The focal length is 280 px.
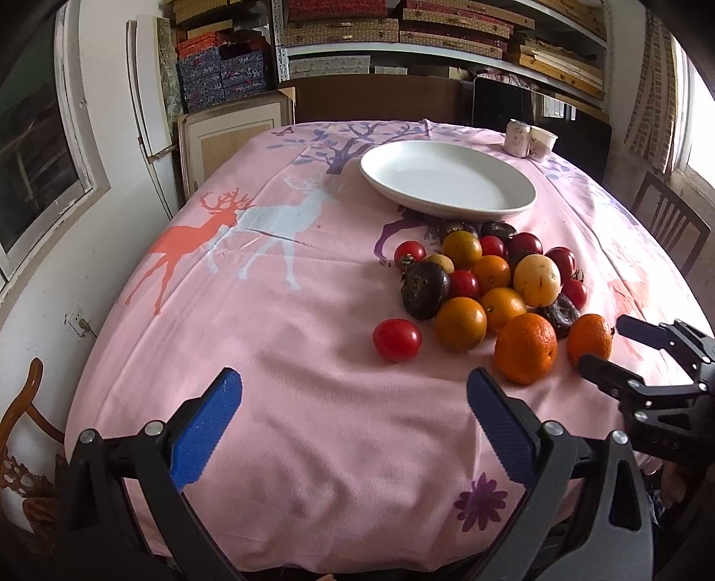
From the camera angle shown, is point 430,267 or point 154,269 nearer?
point 430,267

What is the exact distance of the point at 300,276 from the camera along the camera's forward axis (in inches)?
9.55

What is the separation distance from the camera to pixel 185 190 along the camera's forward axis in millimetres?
1240

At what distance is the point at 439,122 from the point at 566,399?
1.378 metres

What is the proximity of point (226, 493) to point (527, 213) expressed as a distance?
449 millimetres

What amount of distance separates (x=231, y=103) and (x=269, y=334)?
1.424 meters

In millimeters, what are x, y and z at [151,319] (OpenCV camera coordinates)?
(-178, 22, 195)

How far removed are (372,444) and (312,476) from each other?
0.038 m

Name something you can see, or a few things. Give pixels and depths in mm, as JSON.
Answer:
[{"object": "white plate", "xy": [447, 179], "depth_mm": 382}, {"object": "table", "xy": [149, 357], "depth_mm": 168}]

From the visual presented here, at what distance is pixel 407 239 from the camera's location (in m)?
0.280

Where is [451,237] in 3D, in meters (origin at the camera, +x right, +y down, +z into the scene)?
(0.087, -0.050, 0.230)

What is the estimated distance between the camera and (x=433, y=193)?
1.131ft

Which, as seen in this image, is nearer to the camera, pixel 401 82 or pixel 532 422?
pixel 532 422

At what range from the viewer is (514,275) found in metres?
0.196

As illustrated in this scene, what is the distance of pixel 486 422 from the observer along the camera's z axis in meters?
0.087

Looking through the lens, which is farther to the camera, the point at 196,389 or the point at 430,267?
the point at 430,267

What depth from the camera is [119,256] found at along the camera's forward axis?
0.883m

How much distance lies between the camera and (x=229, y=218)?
1.038ft
